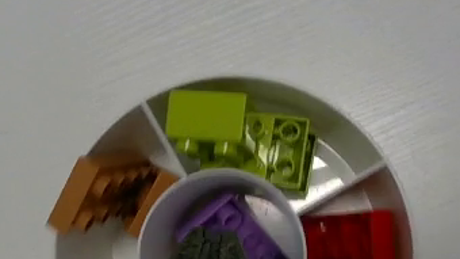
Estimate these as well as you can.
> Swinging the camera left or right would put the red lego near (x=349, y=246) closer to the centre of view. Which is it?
right
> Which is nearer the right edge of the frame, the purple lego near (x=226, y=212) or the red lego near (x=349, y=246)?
the red lego
